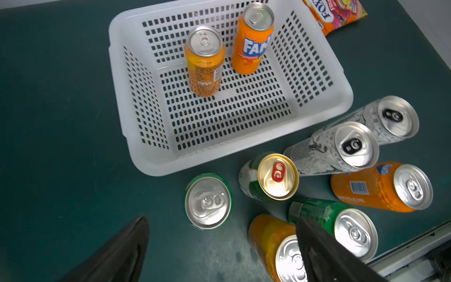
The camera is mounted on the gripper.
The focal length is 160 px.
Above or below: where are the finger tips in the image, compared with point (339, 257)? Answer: Above
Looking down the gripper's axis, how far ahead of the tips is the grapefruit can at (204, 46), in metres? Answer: 0.210 m
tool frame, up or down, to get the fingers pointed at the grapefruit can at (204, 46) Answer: Up
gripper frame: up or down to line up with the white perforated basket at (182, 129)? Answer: Down
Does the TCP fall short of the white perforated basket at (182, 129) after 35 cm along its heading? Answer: No
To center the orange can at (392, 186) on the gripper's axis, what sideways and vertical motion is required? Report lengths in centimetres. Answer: 22.6 cm to the right; 6.3 cm down
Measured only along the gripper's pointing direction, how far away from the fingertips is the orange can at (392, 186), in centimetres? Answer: 9.7 cm
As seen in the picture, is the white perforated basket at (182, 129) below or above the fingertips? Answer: Above
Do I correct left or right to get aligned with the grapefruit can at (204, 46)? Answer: Left
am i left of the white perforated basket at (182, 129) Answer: No
